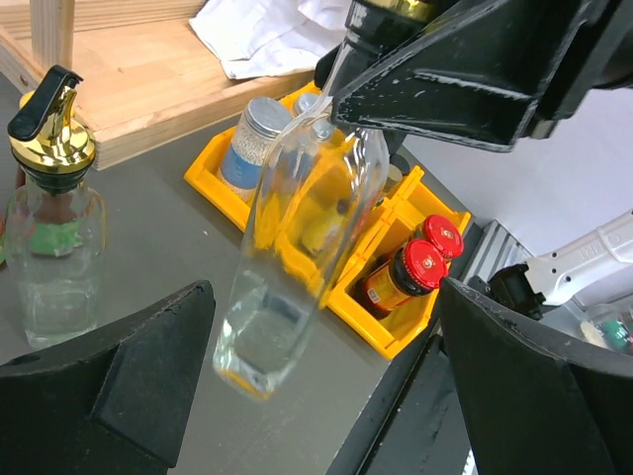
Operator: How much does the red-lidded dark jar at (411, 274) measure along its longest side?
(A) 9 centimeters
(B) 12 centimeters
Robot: B
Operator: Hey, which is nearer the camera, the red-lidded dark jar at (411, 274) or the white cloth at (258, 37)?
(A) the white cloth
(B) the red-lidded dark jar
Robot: B
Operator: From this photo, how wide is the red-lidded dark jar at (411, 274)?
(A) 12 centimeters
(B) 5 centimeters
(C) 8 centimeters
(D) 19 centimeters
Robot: B
